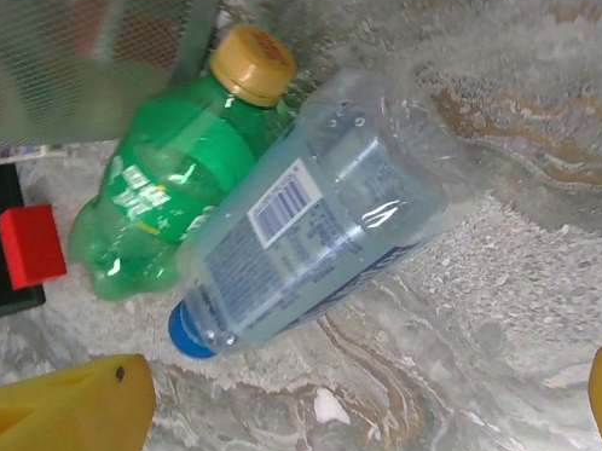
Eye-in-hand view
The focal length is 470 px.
Question: Which side of the green soda bottle near (200,134) would you tap to send it toward the middle of the picture, right or left?
Answer: left

Question: If the orange cap near (253,67) were turned to face away from the blue-labelled bottle near (363,179), which way would it face in the image, left or right?
Answer: left

Question: If the camera were centred on the orange cap near (253,67) and should pan to centre the blue-labelled bottle near (363,179), which pan direction would be an error, left or right?
Answer: left

